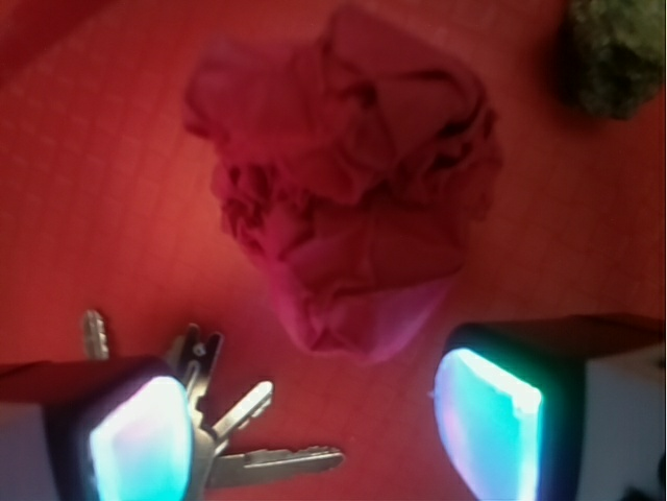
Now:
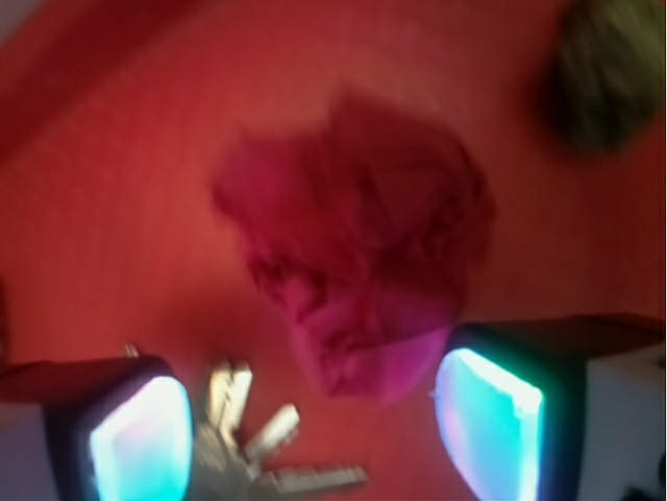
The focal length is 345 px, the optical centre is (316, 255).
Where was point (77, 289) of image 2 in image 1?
[42, 245]
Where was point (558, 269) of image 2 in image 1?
[555, 245]
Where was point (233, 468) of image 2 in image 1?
[200, 445]
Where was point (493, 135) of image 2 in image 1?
[495, 98]
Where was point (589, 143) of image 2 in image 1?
[596, 105]
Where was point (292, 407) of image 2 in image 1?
[266, 382]
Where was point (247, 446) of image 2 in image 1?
[218, 424]
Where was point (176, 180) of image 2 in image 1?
[154, 129]
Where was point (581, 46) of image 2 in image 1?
[591, 0]
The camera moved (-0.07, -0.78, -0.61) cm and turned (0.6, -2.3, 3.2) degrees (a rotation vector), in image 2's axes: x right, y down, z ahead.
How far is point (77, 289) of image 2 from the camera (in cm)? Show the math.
Same point in image 1: (42, 245)
Lens distortion: too large to triangulate
Estimated depth: about 10.1 cm
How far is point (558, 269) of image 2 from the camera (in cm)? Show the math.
Same point in image 1: (555, 245)
Lens distortion: too large to triangulate
Estimated depth: about 7.9 cm
